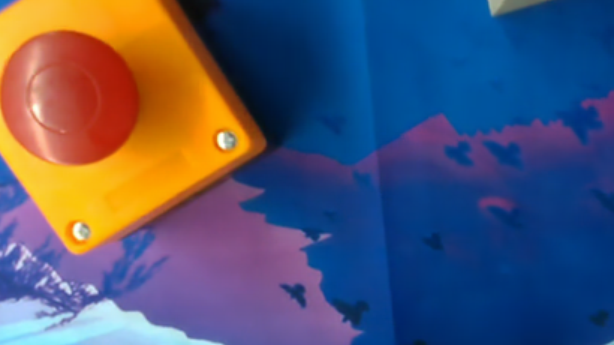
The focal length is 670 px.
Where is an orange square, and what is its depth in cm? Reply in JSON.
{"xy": [107, 195], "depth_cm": 22.7}
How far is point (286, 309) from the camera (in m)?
0.30
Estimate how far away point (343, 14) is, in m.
0.28
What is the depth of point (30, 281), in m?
0.29
